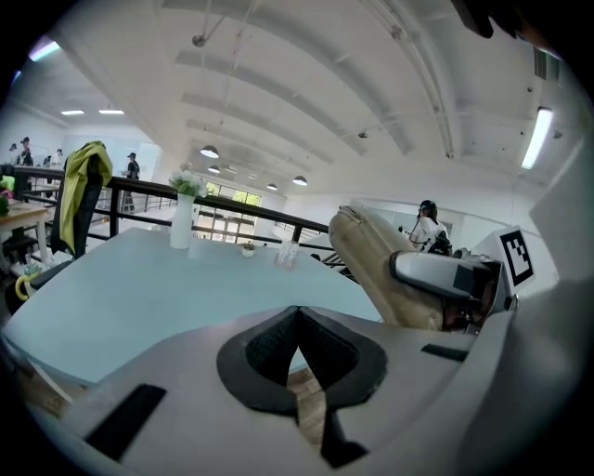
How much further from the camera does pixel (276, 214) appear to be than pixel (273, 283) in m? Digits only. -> 0.55
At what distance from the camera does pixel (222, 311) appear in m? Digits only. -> 0.29
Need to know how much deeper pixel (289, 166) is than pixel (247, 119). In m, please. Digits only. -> 2.64
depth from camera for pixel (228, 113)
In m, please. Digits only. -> 3.08
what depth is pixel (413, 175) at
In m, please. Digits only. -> 2.99
